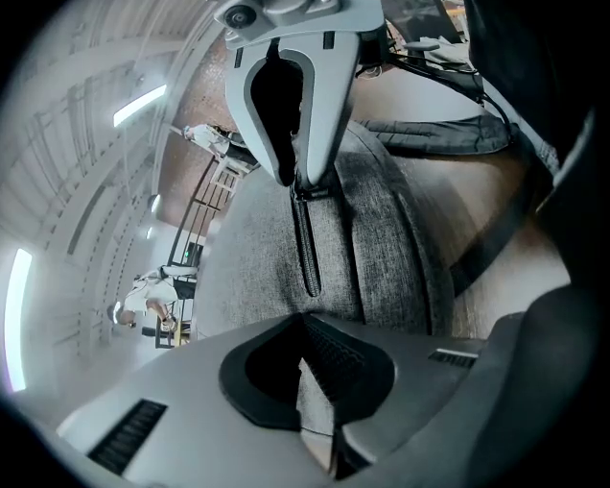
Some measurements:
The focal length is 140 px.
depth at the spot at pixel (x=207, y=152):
256.9 centimetres
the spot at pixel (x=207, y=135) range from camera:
177.9 centimetres
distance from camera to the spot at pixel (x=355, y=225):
11.0 centimetres
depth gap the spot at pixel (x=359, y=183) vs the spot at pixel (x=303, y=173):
3.0 centimetres
